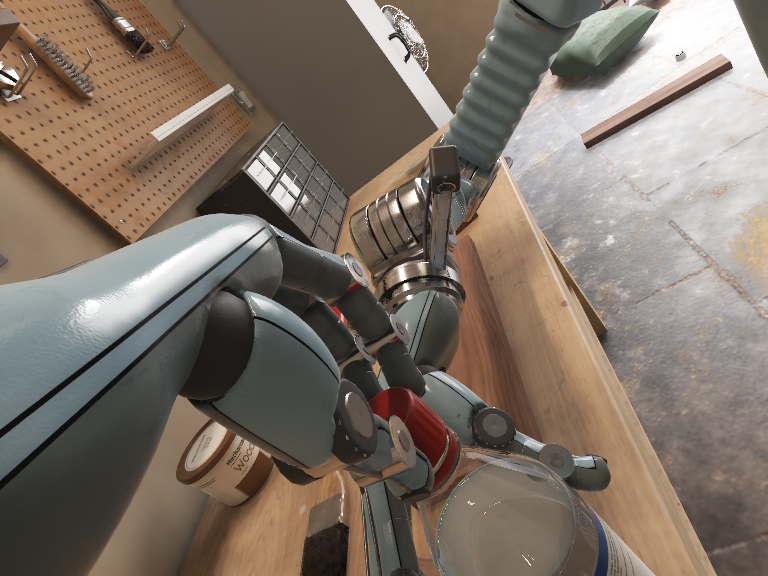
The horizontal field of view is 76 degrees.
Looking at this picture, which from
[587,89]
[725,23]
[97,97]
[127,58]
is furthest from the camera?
[587,89]

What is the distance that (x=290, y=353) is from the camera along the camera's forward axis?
0.111 meters

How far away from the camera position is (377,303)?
209 mm

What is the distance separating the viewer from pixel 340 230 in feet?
4.346

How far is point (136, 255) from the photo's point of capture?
97 millimetres

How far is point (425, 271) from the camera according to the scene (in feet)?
1.082

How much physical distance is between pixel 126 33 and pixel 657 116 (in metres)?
2.331

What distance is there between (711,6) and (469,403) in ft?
11.932

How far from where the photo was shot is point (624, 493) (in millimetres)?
364

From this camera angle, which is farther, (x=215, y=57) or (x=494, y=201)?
(x=215, y=57)

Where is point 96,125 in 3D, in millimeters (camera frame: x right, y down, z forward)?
(-573, -324, 972)

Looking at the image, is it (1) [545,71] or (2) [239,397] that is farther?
(1) [545,71]

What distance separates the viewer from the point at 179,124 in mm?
1033

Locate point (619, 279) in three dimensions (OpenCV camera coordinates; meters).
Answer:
(0.866, -0.031, 1.794)

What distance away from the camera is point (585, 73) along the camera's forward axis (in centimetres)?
319.6

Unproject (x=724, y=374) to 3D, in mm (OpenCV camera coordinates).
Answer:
(905, 230, 1298)

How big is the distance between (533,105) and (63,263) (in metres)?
3.523

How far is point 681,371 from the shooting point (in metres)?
1.383

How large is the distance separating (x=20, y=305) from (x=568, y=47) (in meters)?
3.752

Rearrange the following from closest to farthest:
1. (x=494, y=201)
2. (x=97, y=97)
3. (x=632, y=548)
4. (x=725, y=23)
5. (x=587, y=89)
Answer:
(x=632, y=548) < (x=494, y=201) < (x=97, y=97) < (x=725, y=23) < (x=587, y=89)

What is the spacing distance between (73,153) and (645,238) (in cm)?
183.7

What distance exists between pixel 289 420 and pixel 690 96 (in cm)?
284.3
